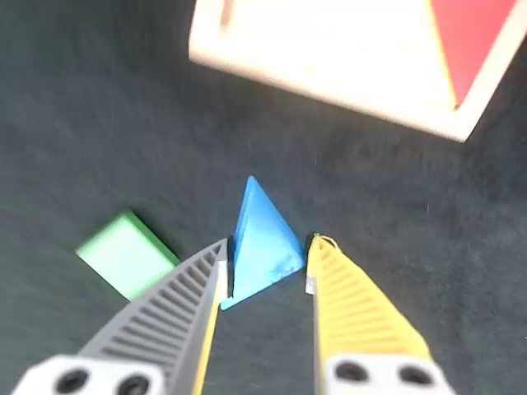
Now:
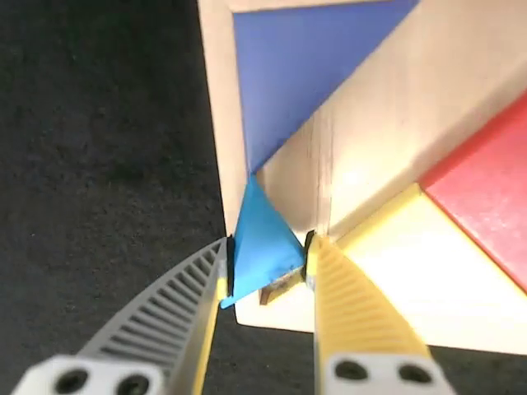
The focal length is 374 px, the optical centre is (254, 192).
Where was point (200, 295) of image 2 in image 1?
on the gripper
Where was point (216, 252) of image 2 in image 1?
on the gripper
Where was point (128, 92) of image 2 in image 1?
out of view
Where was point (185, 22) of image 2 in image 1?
out of view
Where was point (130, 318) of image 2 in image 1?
on the gripper
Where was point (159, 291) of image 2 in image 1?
on the gripper
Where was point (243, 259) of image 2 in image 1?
moved
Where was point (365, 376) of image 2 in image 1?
on the gripper
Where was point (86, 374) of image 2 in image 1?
on the gripper
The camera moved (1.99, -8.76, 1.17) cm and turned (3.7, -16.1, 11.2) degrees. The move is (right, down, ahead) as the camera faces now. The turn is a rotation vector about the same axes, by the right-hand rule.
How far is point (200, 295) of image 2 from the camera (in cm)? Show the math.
Match in image 1: it moves with the camera, so can't triangulate
Depth ≈ 10.0 cm
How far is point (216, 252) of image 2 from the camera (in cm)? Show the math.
Match in image 1: it moves with the camera, so can't triangulate
Depth ≈ 12.0 cm
